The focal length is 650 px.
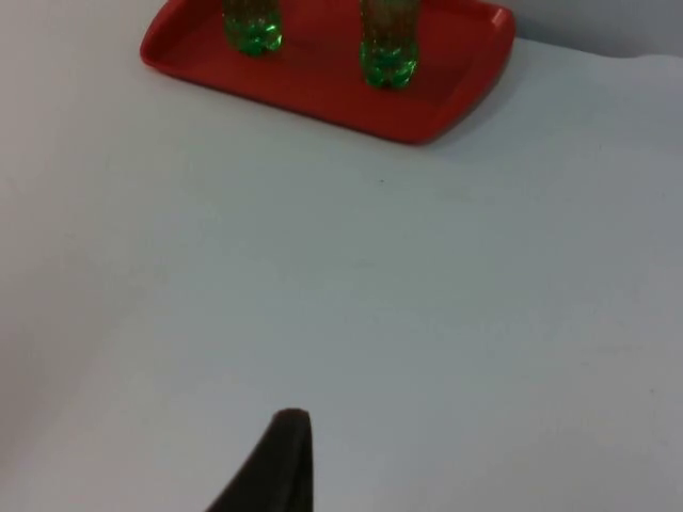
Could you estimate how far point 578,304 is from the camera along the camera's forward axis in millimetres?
485

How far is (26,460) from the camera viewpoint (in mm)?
421

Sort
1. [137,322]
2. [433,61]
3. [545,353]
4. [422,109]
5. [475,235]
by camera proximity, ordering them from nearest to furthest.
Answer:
[545,353], [137,322], [475,235], [422,109], [433,61]

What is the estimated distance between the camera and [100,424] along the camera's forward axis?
436mm

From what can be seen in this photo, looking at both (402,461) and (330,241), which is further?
(330,241)

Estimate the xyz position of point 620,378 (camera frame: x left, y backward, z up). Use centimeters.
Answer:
(-18.9, -44.4, -7.0)

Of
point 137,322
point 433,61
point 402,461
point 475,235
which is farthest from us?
point 433,61

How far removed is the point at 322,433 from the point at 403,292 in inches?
5.15

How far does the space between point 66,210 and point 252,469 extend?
0.54 m

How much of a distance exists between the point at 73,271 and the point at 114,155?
14.5 cm

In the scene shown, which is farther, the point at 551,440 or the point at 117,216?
the point at 117,216

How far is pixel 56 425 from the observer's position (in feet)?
1.43

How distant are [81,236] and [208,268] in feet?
0.39

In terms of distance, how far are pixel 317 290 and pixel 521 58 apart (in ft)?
1.24

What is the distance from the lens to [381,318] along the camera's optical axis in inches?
19.03

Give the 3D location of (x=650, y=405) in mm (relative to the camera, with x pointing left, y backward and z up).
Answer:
(-203, -429, -86)

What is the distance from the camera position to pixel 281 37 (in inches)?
28.62

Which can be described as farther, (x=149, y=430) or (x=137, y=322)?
(x=137, y=322)

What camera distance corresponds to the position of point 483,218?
1.794 feet

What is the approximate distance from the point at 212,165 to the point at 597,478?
40.9cm

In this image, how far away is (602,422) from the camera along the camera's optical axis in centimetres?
42.3

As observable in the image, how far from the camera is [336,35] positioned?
2.418ft

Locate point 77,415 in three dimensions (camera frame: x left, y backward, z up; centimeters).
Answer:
(17.6, -44.0, -9.5)
